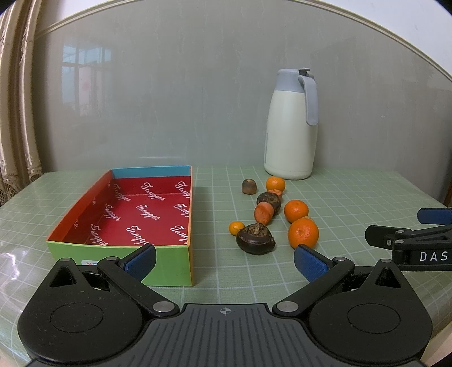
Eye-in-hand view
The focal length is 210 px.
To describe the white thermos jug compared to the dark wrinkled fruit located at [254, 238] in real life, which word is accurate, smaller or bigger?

bigger

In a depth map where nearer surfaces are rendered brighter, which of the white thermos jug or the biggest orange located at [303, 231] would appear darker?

the white thermos jug

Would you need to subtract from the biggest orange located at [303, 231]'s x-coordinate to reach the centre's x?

yes

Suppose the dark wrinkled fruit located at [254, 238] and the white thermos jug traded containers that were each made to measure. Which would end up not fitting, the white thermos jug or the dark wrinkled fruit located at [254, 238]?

the white thermos jug

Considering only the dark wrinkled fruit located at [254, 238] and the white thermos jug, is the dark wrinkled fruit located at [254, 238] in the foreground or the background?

the foreground

